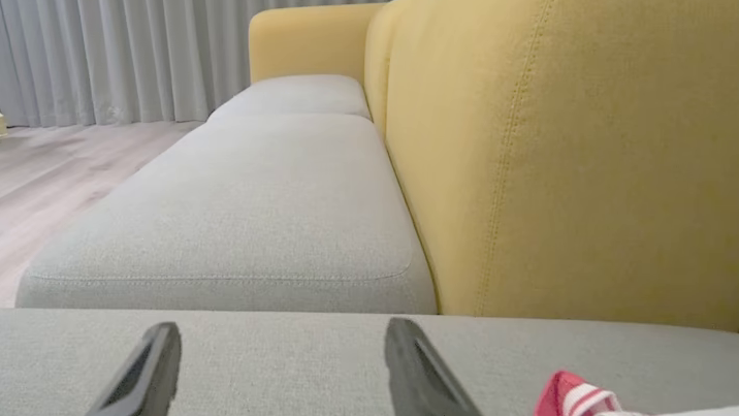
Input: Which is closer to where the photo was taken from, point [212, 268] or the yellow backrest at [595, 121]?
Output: The yellow backrest at [595, 121]
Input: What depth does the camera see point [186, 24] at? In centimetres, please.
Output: 359.4 cm
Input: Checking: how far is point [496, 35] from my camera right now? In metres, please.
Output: 0.569 m
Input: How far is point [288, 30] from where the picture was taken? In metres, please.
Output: 2.798 m
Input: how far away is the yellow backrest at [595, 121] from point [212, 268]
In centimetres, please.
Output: 43.1 cm
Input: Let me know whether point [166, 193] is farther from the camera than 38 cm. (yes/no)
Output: Yes
